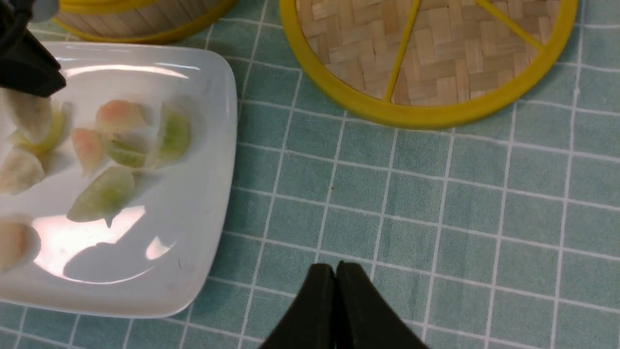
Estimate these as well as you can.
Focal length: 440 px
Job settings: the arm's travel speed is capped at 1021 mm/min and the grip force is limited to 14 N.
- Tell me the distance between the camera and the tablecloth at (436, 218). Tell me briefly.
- It's about 355 mm away.
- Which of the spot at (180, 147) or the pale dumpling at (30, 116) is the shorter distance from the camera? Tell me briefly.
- The pale dumpling at (30, 116), I think.
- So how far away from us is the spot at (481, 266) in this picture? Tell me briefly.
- The camera is 344 mm from the spot at (481, 266).
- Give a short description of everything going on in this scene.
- A white plate holding pale, pinkish and green dumpling-like pieces sits on the left of a green surface with a white grid pattern. A round woven item with a yellow rim lies at the top, with part of another yellow rounded object at the upper left. Dark gripper parts show at the left and bottom edges.
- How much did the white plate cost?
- The photo can't tell us what the plate cost.
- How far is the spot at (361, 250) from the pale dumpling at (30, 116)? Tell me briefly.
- 269 mm or so.
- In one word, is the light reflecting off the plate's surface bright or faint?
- Bright
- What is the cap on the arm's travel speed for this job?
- The arm's travel speed is capped at 1021 mm/min.
